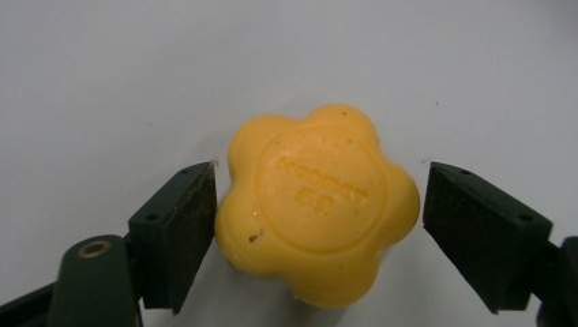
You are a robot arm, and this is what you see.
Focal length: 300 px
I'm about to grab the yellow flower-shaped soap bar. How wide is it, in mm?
51

